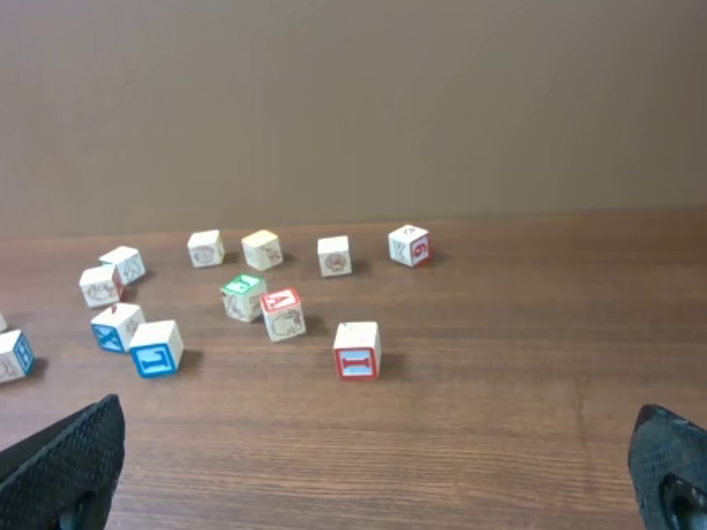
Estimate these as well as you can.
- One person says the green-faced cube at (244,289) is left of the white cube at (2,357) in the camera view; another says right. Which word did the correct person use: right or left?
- right
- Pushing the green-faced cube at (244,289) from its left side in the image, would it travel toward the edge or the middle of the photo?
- the middle
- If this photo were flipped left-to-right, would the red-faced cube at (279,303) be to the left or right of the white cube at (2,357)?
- left
